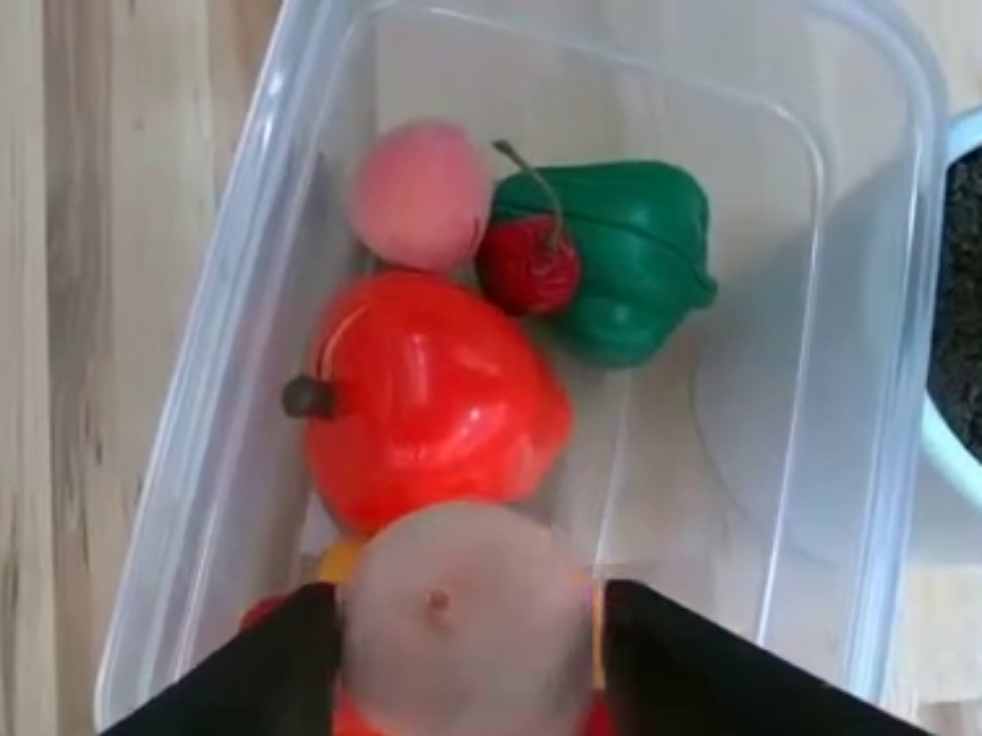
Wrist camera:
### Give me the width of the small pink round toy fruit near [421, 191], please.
2.8 cm

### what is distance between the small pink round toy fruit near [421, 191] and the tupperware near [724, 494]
11.9 cm

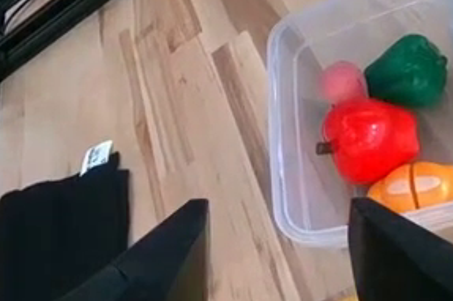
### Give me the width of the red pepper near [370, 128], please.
5.3 cm

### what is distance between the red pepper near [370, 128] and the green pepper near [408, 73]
5.2 cm

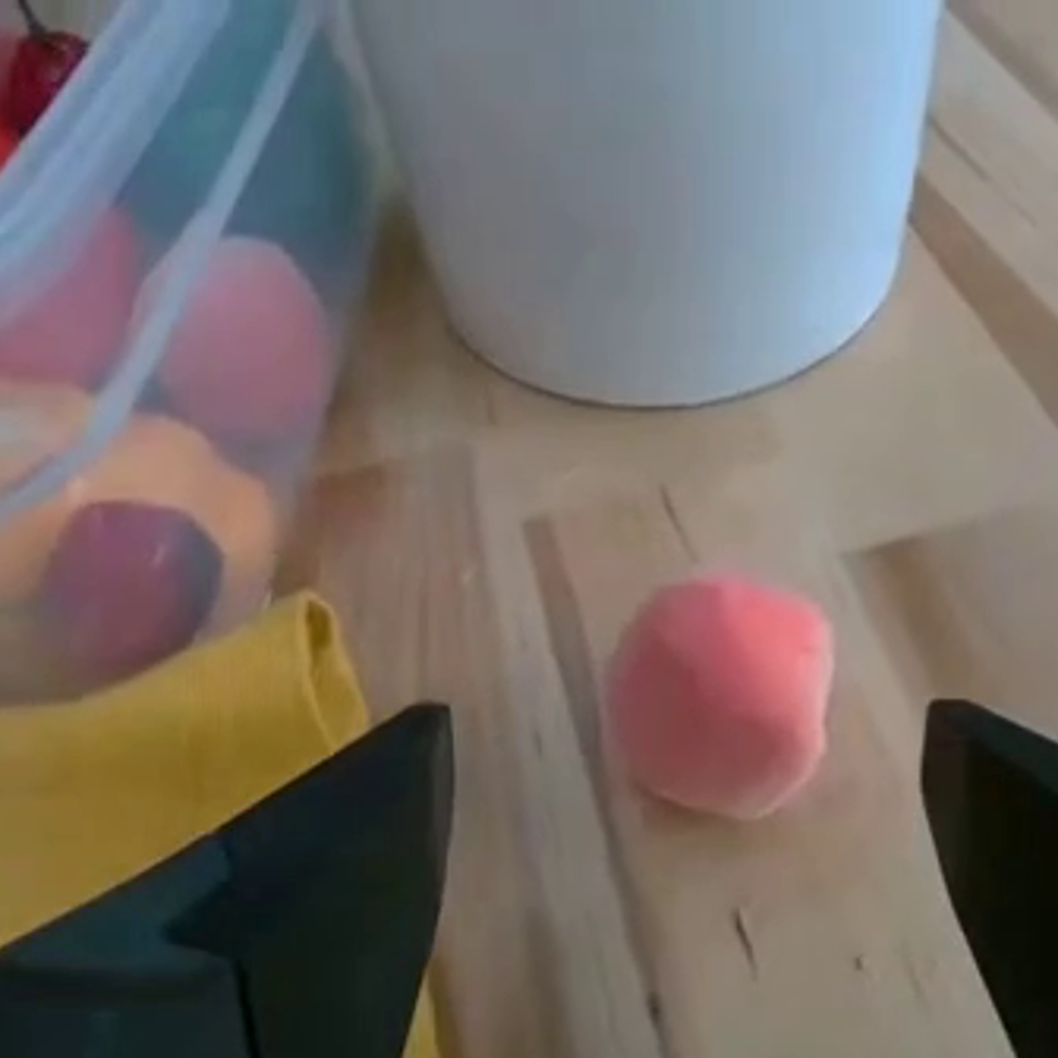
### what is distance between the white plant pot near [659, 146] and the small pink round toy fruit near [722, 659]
7.2 cm

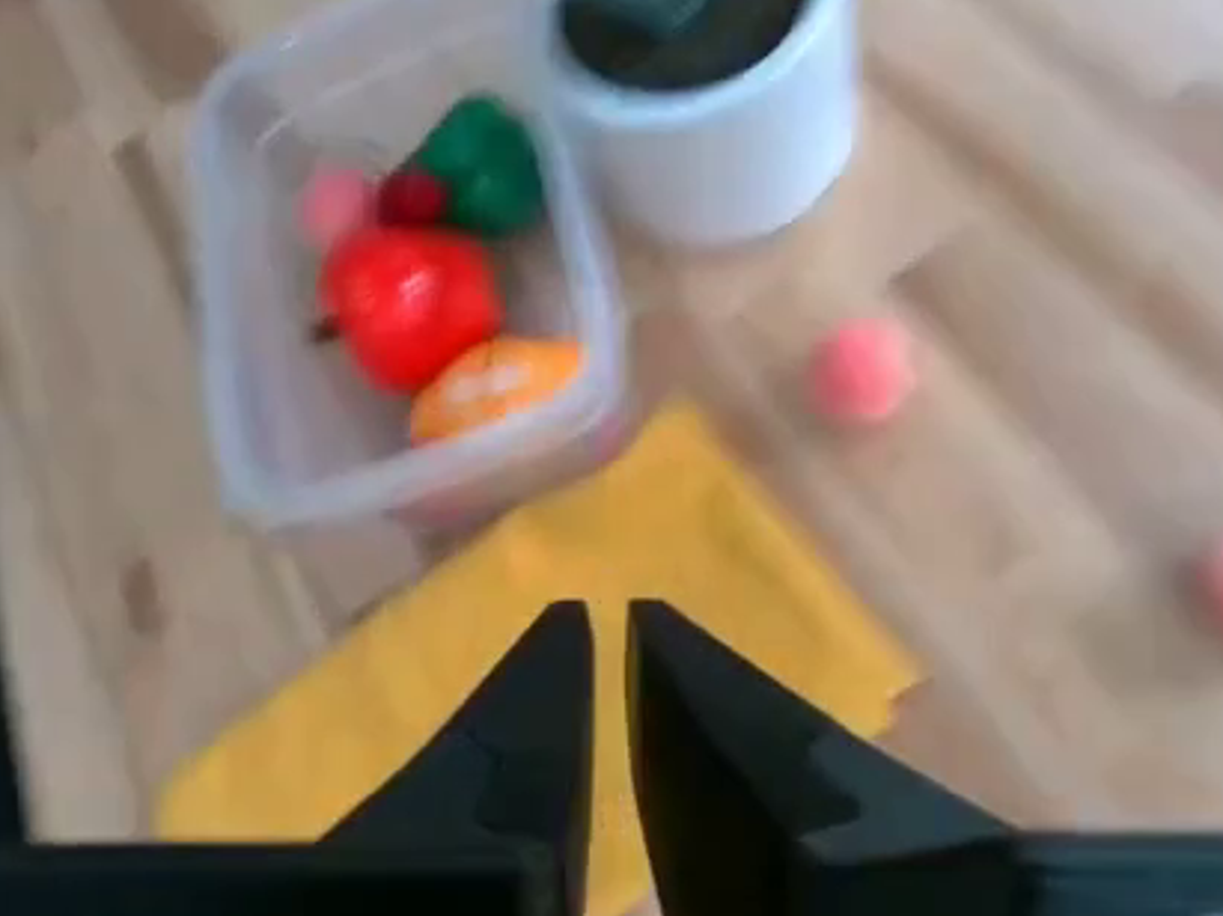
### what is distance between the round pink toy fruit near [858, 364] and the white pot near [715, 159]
7.5 cm

